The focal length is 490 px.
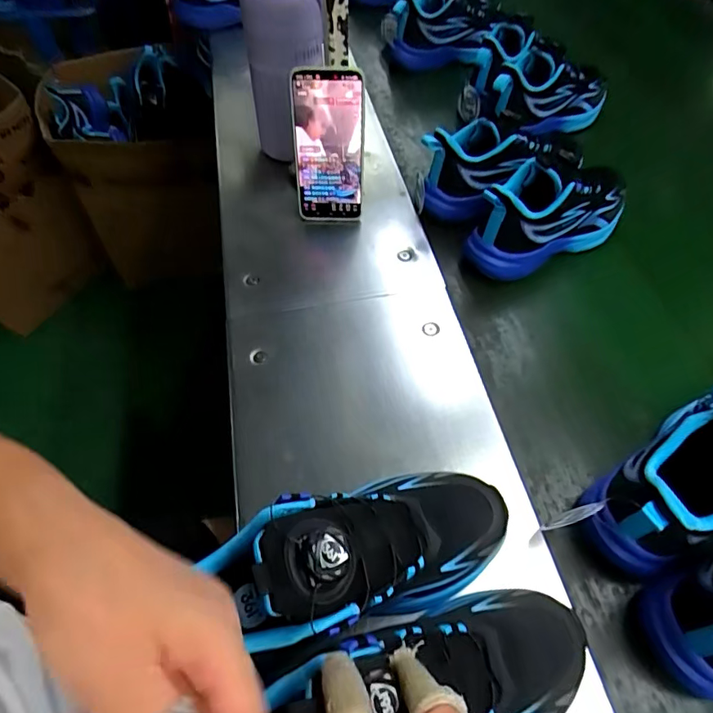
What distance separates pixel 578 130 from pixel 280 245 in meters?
0.51

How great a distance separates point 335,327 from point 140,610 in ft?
1.18

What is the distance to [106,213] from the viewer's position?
1.22m

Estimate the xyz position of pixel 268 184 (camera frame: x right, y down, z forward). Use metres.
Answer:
(-0.118, -0.230, 0.653)

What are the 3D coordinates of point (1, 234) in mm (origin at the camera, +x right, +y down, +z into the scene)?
(-921, -317, 1265)

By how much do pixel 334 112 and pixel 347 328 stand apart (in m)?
0.23

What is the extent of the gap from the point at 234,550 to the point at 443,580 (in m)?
0.14

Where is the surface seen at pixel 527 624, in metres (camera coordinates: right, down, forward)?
(0.106, 0.165, 0.301)

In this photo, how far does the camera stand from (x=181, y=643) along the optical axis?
18.3 centimetres

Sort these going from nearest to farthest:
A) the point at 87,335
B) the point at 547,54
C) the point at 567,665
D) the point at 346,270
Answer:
the point at 567,665
the point at 346,270
the point at 547,54
the point at 87,335

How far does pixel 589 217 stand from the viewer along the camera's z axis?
564mm

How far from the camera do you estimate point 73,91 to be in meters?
1.11

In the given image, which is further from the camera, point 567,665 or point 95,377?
point 95,377

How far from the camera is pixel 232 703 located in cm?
19.0

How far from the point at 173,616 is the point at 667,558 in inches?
13.73

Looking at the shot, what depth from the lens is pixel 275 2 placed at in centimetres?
52.7

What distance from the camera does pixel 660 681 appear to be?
35.4 centimetres

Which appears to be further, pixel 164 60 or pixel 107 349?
pixel 107 349

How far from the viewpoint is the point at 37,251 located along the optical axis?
1337 millimetres

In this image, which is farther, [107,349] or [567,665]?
[107,349]

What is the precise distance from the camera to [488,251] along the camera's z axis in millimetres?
541

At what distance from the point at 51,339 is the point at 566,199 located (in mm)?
1638

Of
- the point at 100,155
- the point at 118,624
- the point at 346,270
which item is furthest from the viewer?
the point at 100,155
